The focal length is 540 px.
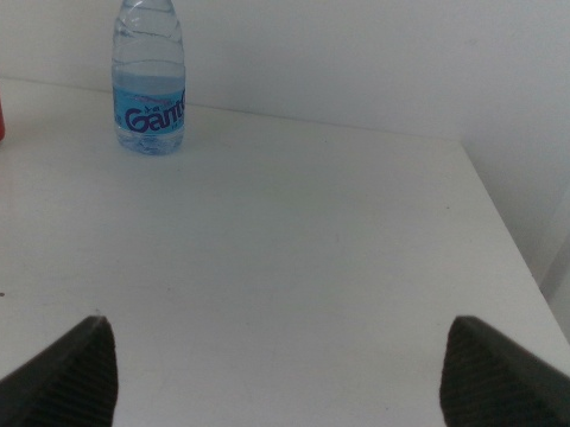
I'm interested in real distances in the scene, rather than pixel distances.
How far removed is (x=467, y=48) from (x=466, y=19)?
31mm

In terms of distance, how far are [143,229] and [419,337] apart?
0.708ft

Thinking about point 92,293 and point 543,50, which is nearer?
point 92,293

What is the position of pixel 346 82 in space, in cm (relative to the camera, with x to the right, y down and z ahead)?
(7.0, -15.1, 62.3)

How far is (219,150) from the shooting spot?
1.790 ft

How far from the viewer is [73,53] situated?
61.3 cm

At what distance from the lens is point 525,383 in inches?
3.53

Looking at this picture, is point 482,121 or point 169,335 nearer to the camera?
point 169,335

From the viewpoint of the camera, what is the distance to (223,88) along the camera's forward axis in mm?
632

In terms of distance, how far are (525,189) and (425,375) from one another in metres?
0.45

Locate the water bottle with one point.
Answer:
(153, 81)

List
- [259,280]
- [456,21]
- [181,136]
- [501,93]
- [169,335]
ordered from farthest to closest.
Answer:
[501,93], [456,21], [181,136], [259,280], [169,335]

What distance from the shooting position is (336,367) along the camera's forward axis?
32.3cm

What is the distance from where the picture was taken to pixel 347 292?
1.262ft

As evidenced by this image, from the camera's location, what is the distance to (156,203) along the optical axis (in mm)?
444

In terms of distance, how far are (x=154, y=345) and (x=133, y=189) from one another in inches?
7.17

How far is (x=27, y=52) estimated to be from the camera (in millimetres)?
613

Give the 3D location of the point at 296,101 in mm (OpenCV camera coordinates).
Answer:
(13, -133, 638)
